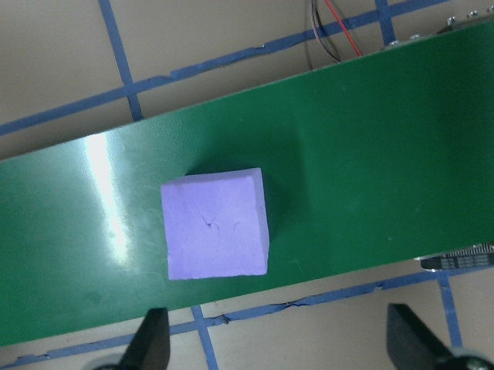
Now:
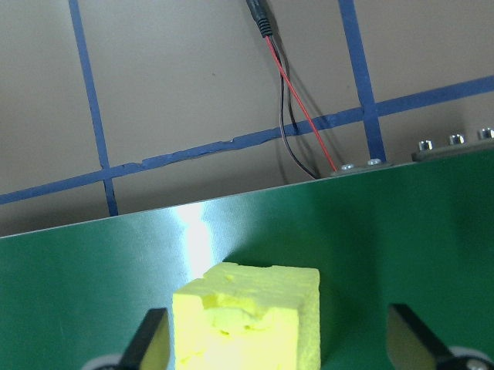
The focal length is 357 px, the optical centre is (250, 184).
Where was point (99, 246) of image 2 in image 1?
[164, 139]
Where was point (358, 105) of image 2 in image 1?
[374, 8]
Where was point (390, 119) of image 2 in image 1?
[400, 18]
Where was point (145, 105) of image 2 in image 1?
[169, 16]
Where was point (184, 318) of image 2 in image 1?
moved
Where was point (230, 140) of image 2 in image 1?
[261, 45]
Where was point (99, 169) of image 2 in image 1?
[122, 85]
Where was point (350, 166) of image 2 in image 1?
hidden
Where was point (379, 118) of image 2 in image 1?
[391, 18]
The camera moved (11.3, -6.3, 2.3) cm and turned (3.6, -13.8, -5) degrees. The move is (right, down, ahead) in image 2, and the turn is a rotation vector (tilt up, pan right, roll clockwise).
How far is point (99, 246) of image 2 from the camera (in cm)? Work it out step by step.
Match in image 1: (164, 139)
Lens distortion: small
Without the rotation = (164, 139) rotated by (-3.6, 13.8, 5) degrees = (255, 159)
Parallax in x = 255 − 99 = 156 px
Pixels from centre = 255 − 250 = 5 px
Depth = (focal length × move right − pixels from centre × move ahead) ÷ parallax = (357 × 11.3 − 5 × 2.3) ÷ 156 = (4034.1 − 11.5) ÷ 156 = 4022.6 ÷ 156 = 25.8 cm
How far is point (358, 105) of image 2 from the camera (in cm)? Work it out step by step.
Match in image 1: (374, 8)
Lens distortion: small
Without the rotation = (374, 8) rotated by (-3.6, 13.8, 5) degrees = (492, 31)
Parallax in x = 492 − 358 = 134 px
Pixels from centre = 492 − 250 = 242 px
Depth = (focal length × move right − pixels from centre × move ahead) ÷ parallax = (357 × 11.3 − 242 × 2.3) ÷ 134 = (4034.1 − 556.6) ÷ 134 = 3477.5 ÷ 134 = 26.0 cm
